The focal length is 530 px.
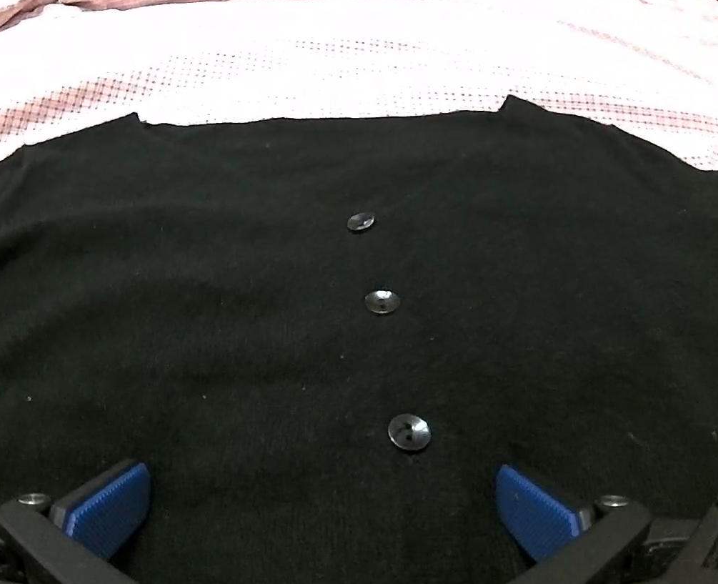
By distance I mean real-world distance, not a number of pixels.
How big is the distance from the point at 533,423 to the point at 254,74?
0.36 metres

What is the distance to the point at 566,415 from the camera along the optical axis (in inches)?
5.87

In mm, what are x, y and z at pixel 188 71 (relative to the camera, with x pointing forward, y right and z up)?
(397, -135, 183)

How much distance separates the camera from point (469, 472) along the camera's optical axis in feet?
0.44

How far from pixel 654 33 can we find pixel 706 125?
59.0 cm

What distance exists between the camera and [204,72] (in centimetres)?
40.1

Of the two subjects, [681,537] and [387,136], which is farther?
[387,136]

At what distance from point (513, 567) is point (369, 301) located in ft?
0.33

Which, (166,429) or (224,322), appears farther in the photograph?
(224,322)

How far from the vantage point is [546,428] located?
0.15 m

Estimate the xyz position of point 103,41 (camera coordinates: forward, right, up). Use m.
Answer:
(0.545, -0.300, 0.312)

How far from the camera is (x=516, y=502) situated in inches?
4.61

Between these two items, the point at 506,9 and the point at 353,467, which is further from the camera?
the point at 506,9

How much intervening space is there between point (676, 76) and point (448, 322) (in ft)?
1.91

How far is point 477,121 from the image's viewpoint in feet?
1.11

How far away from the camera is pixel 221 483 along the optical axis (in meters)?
0.13

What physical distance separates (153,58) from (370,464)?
1.296 feet

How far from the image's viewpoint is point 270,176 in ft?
0.87

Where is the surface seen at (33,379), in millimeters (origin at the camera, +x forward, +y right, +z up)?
(154, -108, -27)

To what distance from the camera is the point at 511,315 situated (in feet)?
0.60

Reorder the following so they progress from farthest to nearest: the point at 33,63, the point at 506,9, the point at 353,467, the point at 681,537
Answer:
1. the point at 506,9
2. the point at 33,63
3. the point at 353,467
4. the point at 681,537

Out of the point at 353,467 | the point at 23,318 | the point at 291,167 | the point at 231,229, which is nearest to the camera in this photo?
the point at 353,467

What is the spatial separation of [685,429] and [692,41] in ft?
3.42
